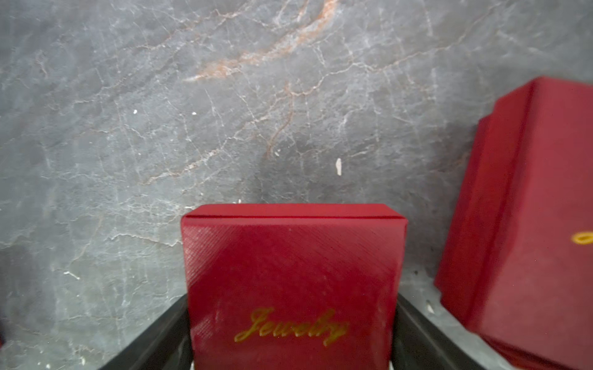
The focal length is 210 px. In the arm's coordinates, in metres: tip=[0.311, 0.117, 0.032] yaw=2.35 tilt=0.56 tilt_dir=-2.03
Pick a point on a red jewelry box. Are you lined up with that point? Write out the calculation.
Red jewelry box: pixel (291, 284)
Spot straight below the gripper: (291, 302)
Gap right in the picture ≈ 0.004 m
Gap up in the picture ≈ 0.017 m
Picture right, in the arm's axes = (cos(yaw), sin(yaw)) = (cos(2.35), sin(2.35)) = (-0.703, 0.711)
Picture up, in the arm's axes = (-sin(yaw), cos(yaw)) = (-0.711, -0.703)
Move = gap right · picture right + gap up · picture up = 0.004 · (-0.703, 0.711) + 0.017 · (-0.711, -0.703) = (-0.015, -0.009) m
Target = tip + move = (0.311, 0.117) + (-0.015, -0.009) = (0.296, 0.108) m
Distance to move = √((-0.015)² + (-0.009)²) = 0.017 m
Lined up (within 0.02 m)? 0.017 < 0.02, so yes
